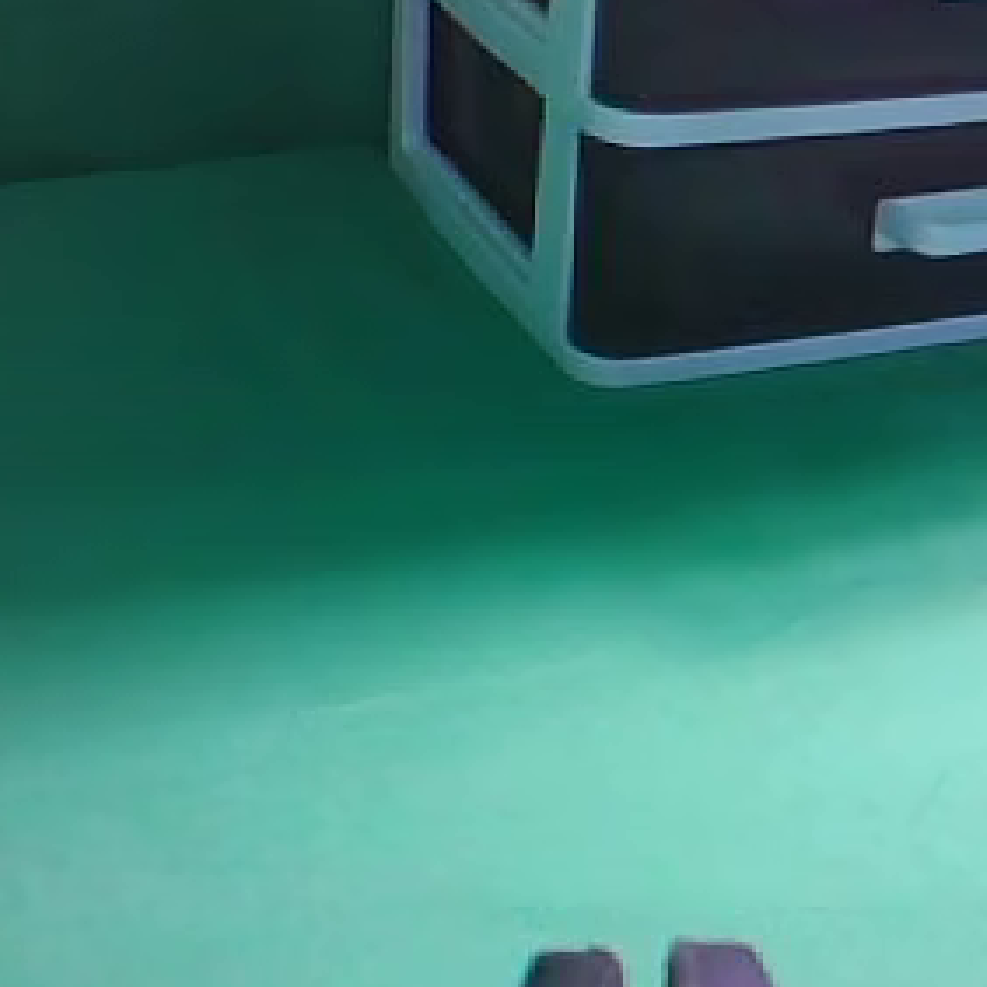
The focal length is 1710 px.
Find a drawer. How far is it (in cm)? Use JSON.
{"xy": [712, 246], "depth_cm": 61.9}
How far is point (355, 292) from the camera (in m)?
0.672
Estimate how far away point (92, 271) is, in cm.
65.5
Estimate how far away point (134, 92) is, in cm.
72.8
